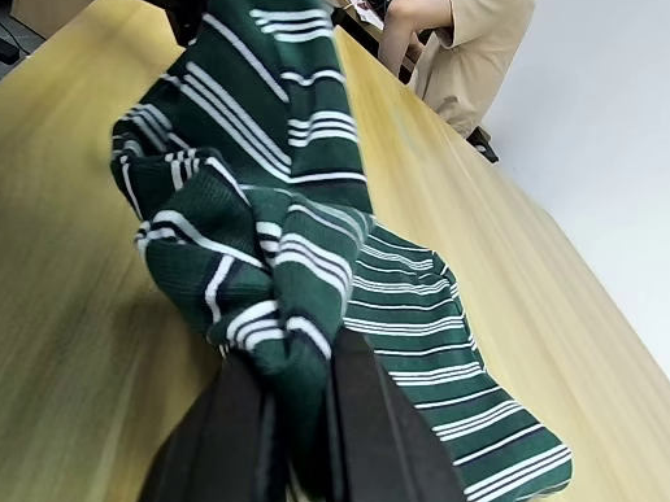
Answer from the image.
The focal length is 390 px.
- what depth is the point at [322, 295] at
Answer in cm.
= 8.5
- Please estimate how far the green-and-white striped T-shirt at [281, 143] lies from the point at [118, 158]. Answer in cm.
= 5.0
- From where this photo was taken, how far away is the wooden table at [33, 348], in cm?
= 12.6
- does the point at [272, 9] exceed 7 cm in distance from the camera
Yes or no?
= Yes
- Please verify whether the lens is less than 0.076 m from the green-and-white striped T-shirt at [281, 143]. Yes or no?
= No
